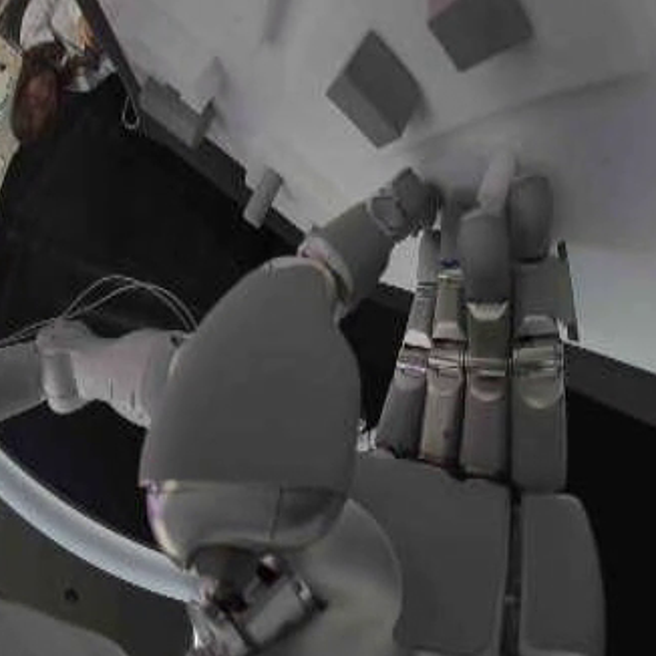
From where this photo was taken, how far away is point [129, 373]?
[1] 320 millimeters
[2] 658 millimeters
[1] 320 millimeters
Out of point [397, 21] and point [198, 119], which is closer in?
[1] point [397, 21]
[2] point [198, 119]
[1] point [397, 21]
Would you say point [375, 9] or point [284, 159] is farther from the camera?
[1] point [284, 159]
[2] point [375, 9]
[1] point [284, 159]
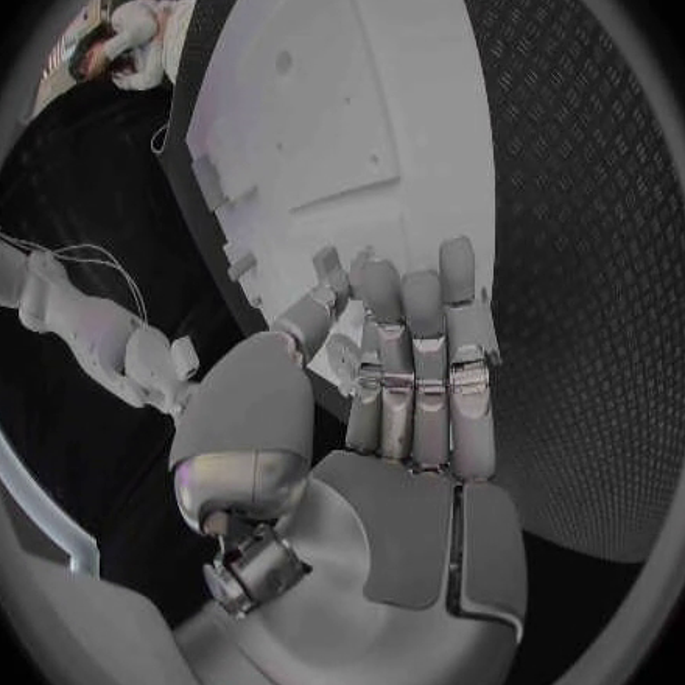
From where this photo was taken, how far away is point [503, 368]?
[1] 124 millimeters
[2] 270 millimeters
[1] 124 millimeters
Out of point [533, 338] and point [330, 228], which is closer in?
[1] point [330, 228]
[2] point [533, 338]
[2] point [533, 338]
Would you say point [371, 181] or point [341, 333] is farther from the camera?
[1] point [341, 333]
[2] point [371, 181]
[1] point [341, 333]
